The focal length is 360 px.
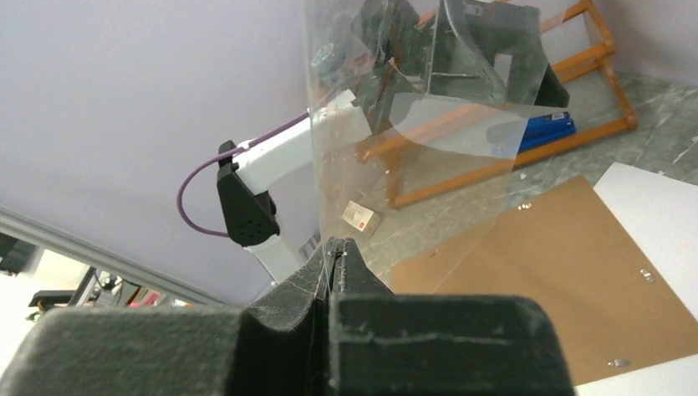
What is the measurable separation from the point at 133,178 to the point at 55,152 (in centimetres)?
13.2

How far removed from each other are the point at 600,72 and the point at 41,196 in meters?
1.10

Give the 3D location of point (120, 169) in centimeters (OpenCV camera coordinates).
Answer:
(-45.5, -5.7, 72.5)

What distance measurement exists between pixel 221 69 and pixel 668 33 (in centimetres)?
77.1

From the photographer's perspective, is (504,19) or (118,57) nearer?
(504,19)

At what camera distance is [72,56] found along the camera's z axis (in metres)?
0.61

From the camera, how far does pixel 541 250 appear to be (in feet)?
1.97

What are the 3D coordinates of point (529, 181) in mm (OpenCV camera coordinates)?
(343, -32, 681)

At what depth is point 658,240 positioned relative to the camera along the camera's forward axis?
0.50m

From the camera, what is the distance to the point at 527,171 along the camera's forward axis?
0.70m

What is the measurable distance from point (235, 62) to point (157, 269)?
51.2 cm

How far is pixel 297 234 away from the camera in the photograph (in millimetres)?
993

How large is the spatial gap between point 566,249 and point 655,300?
131 millimetres

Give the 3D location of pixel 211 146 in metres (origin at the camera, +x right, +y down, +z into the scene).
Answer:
(-0.293, -0.111, 0.779)

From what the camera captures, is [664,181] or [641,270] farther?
[664,181]

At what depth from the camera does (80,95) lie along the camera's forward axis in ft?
2.10

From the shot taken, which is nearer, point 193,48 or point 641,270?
point 641,270

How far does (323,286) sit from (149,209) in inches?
32.10

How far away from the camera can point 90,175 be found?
708mm

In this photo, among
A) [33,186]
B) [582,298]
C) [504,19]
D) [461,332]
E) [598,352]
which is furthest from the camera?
[33,186]

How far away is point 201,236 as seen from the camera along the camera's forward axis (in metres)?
0.87

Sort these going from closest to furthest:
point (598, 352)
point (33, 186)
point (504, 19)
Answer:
point (504, 19)
point (598, 352)
point (33, 186)

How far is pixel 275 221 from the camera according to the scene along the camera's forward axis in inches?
21.28
